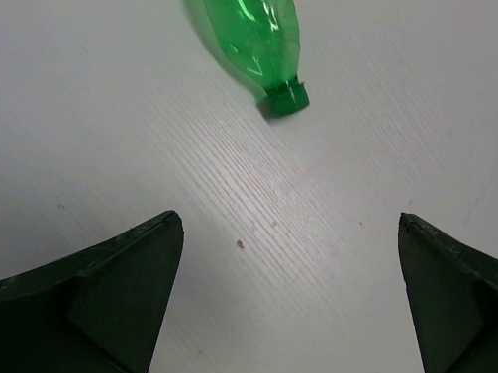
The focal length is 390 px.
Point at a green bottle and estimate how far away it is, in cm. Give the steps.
Pixel: (245, 17)
Endpoints: (214, 33), (293, 3)
Size in pixels = sqrt((293 - 214)^2 + (33 - 3)^2) = 85 px
Actual size: about 6.1 cm
Distance from the camera = focal length * actual size / size in pixels = 390 * 6.1 / 85 = 28.0 cm
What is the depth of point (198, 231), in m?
0.278
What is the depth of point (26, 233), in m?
0.242
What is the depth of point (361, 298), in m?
0.318
